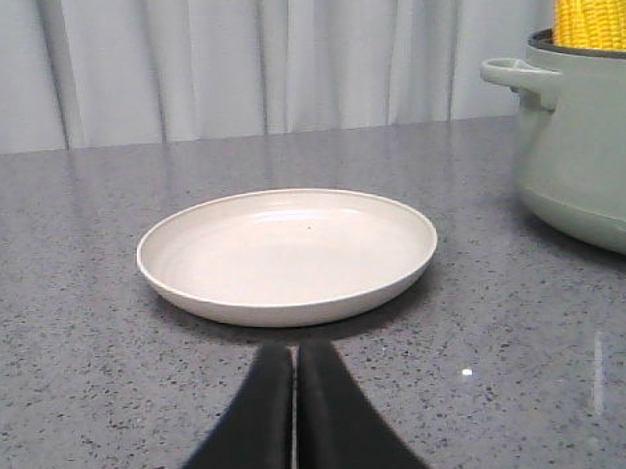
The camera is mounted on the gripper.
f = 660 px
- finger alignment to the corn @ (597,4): right: 21.2 centimeters / up: 4.3 centimeters
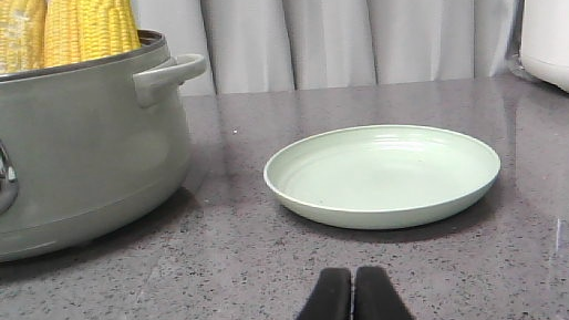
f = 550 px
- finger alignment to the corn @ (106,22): left: 19.7 centimeters / up: 2.1 centimeters
